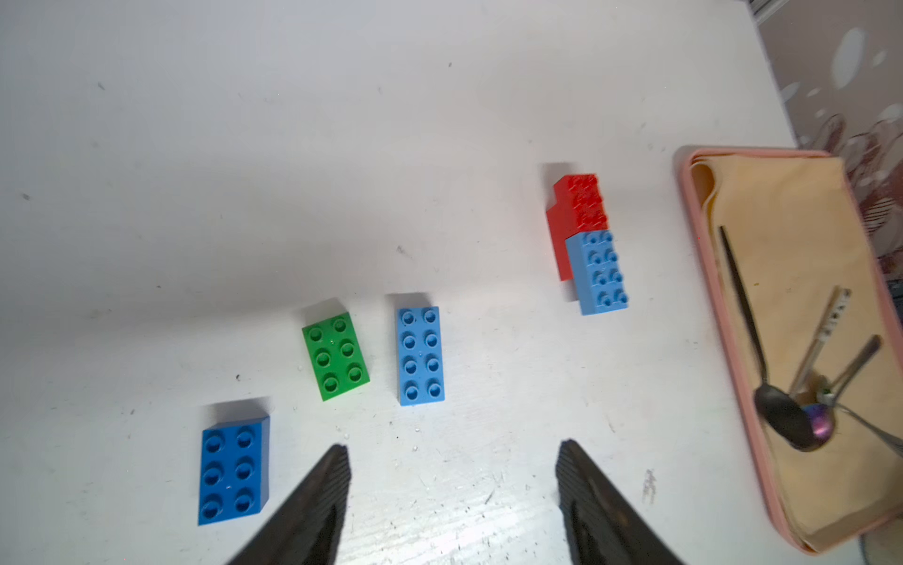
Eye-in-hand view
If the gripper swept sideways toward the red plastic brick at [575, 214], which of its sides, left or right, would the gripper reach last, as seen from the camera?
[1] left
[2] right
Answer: [2] right
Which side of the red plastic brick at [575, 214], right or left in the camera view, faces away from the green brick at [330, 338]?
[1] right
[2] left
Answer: [1] right
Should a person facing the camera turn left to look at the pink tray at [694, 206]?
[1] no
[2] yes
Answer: [2] yes
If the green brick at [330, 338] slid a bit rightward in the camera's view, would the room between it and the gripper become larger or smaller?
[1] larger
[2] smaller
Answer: [2] smaller
